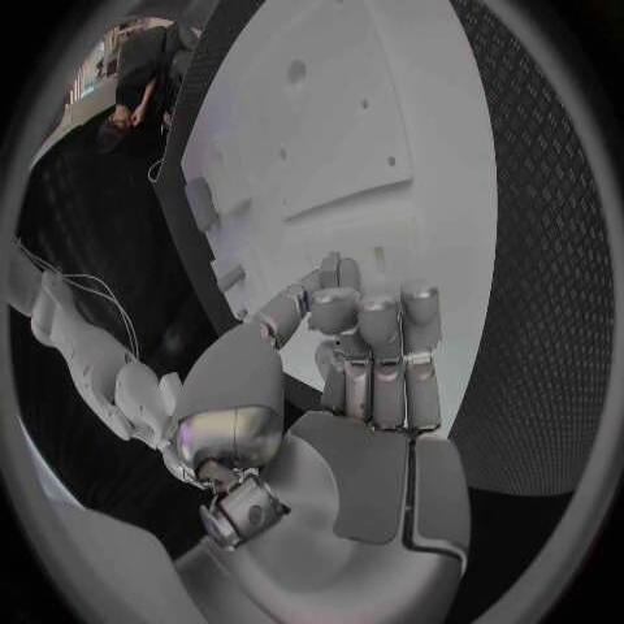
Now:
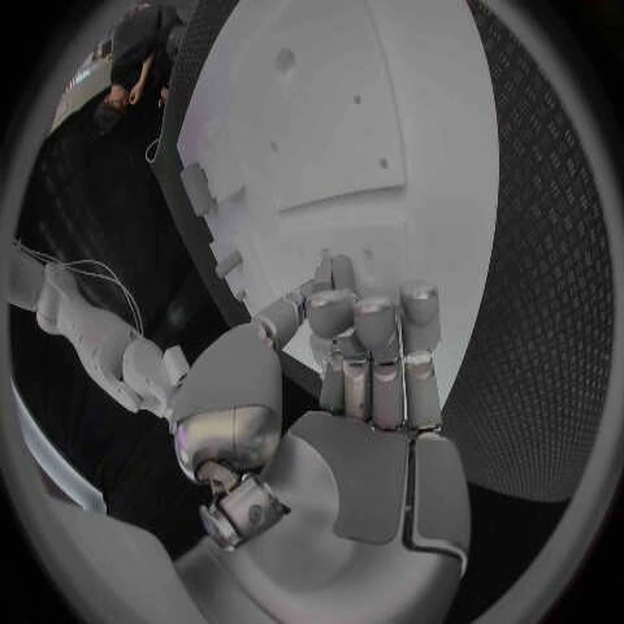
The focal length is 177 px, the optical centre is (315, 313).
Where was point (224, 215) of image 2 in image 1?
[227, 229]
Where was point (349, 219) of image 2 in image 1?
[356, 220]
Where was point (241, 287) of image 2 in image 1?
[242, 305]
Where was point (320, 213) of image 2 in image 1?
[327, 218]
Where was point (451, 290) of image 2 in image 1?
[460, 280]
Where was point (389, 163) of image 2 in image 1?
[396, 160]
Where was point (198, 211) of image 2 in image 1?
[200, 226]
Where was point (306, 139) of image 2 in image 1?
[314, 145]
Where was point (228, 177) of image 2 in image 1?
[234, 187]
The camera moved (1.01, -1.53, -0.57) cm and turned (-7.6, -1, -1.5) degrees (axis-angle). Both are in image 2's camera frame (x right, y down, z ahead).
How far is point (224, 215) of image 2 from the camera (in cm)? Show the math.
Same point in image 1: (227, 229)
Lens distortion: too large to triangulate
Depth by eye ~ 21.9 cm
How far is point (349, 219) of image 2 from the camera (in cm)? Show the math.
Same point in image 1: (356, 220)
Lens distortion: too large to triangulate
Depth by eye ~ 11.6 cm
